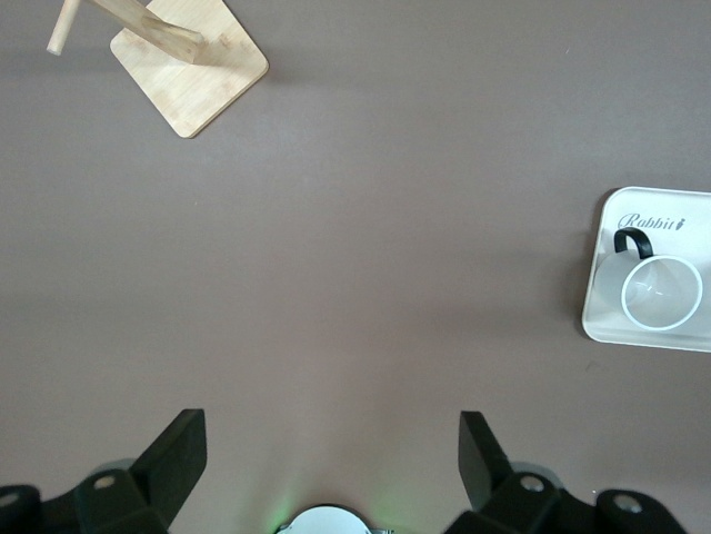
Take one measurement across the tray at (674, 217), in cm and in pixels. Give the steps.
Actual size ~ 22.2 cm
Edges: (645, 345), (659, 190)
Size in the image = sqrt((659 - 645)**2 + (345 - 190)**2) = 156 px
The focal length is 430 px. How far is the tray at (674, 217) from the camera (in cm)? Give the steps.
Depth = focal length * actual size / size in the image = 430 * 22.2 / 156 = 61.2 cm
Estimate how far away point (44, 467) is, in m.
0.725
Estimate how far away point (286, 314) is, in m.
0.649
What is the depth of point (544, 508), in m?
0.096
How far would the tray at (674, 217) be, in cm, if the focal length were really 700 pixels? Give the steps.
Depth = focal length * actual size / size in the image = 700 * 22.2 / 156 = 99.6 cm
